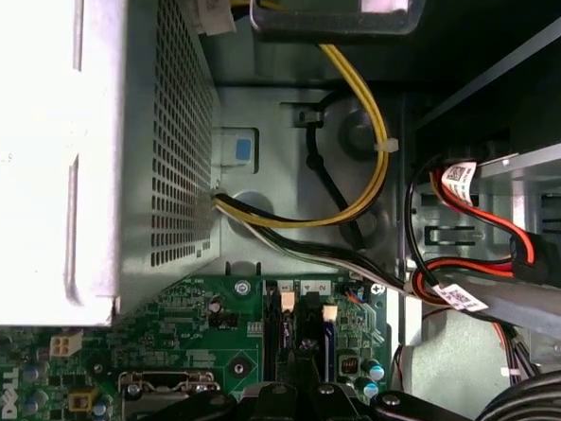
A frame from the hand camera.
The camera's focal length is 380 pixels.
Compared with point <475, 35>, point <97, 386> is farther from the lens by 41 mm.
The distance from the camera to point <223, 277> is 202 mm.
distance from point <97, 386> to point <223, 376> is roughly 67 mm
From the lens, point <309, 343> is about 193 mm away.
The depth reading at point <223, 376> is 199 mm.
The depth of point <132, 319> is 198 mm.
